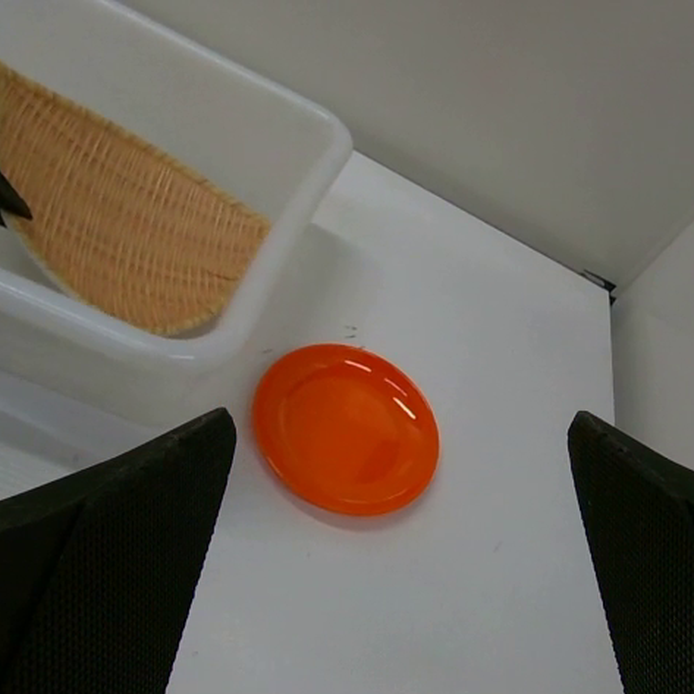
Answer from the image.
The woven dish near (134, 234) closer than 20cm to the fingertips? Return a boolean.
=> False
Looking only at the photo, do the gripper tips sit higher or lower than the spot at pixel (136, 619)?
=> Higher
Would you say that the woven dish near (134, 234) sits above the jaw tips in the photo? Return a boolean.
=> True
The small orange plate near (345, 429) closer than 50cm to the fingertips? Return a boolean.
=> True
